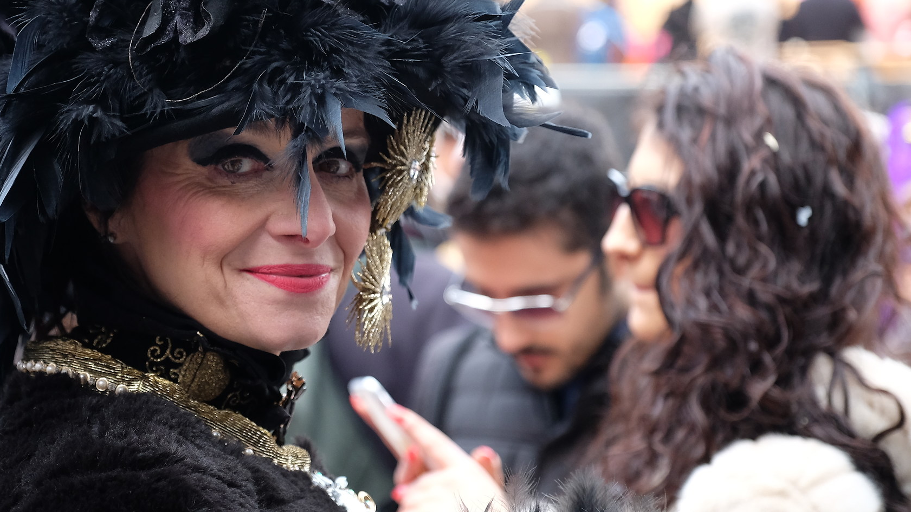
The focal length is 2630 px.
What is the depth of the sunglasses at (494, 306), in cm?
276.5
